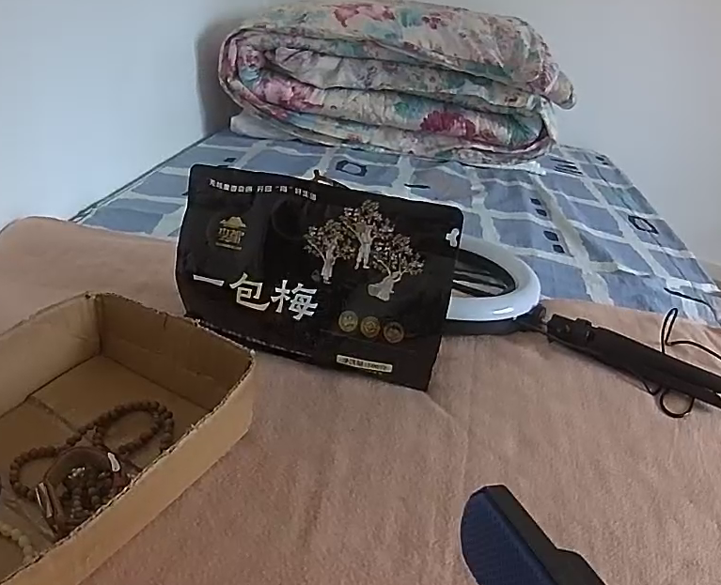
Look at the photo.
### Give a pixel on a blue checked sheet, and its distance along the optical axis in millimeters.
<571, 215>, 992 millimeters

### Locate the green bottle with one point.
I can't find the green bottle in this picture.

